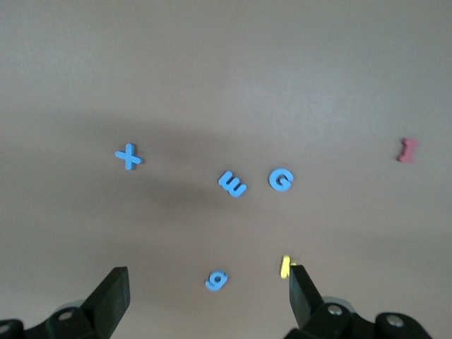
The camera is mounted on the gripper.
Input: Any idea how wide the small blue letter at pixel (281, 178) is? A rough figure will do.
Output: 3 centimeters
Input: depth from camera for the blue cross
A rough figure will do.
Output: 38 centimeters
